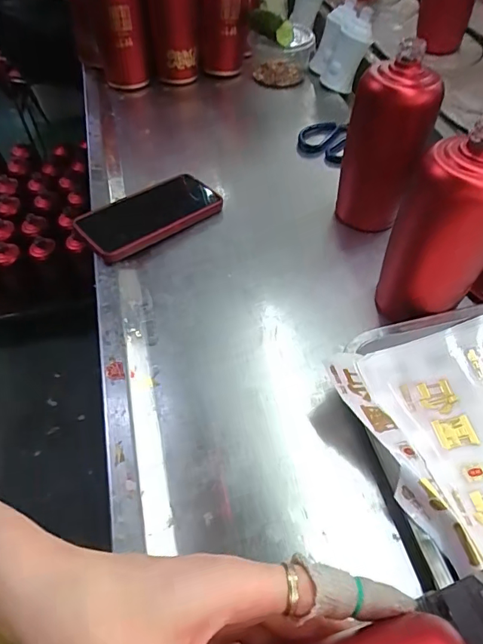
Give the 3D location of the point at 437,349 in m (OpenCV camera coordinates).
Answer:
(0.177, 0.025, 0.414)

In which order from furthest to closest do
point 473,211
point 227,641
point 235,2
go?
1. point 235,2
2. point 473,211
3. point 227,641

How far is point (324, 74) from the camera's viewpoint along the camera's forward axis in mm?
833

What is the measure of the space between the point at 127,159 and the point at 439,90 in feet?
1.711

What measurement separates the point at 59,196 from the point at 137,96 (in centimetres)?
58.2

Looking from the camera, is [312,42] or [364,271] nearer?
[364,271]

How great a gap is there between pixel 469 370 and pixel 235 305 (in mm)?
227

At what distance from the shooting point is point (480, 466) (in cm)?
35.6

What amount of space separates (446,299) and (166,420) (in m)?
0.276

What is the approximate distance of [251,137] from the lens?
2.753ft

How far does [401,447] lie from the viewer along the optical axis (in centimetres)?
34.0

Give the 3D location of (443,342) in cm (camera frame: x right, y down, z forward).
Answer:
(18.3, 1.9, 41.7)

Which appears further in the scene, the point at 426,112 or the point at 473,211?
the point at 426,112

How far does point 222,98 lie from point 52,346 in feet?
2.626

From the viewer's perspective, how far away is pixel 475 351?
413 mm

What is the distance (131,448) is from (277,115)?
682 mm

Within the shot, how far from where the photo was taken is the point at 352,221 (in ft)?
1.810

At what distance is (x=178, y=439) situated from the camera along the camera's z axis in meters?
0.378

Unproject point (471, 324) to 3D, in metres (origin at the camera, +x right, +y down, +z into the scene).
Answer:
(0.212, 0.002, 0.422)

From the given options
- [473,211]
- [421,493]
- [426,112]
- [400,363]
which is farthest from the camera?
[426,112]

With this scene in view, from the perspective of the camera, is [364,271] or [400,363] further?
[364,271]

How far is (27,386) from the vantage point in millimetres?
1238

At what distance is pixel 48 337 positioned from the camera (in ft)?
4.197
